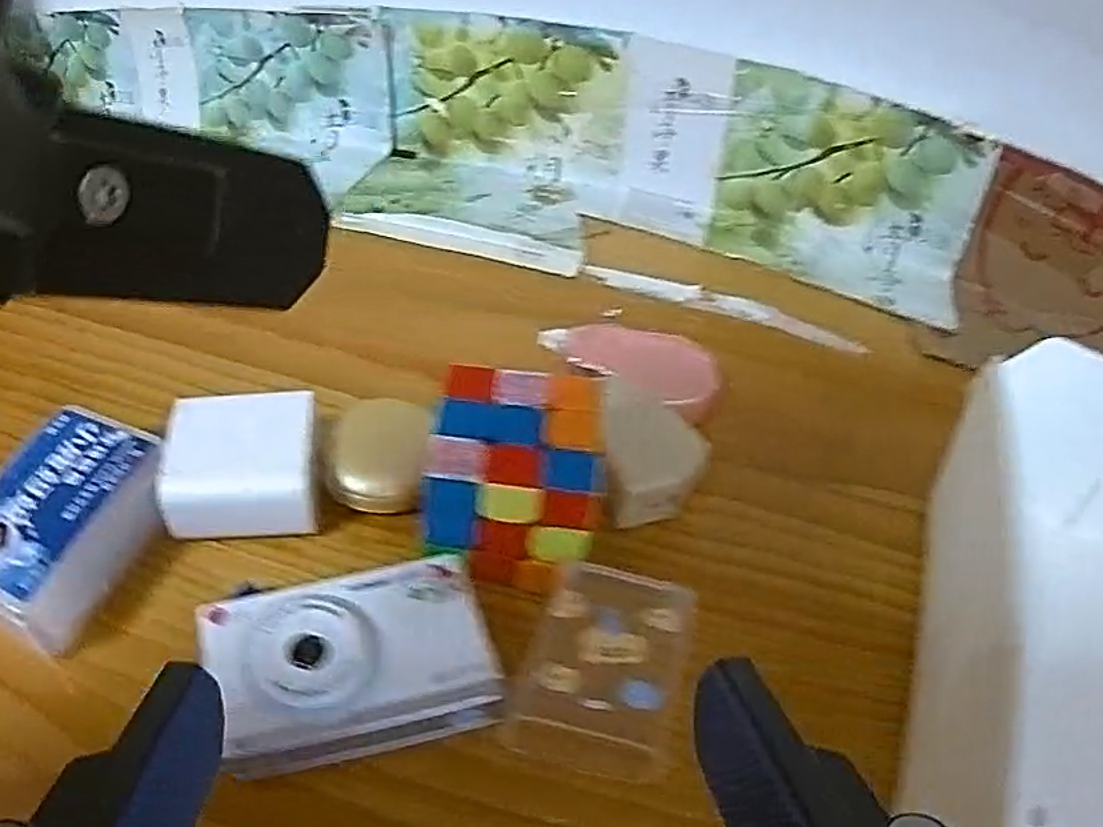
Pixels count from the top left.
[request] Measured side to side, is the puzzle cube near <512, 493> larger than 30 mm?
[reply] yes
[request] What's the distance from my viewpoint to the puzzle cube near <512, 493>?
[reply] roughly 253 mm
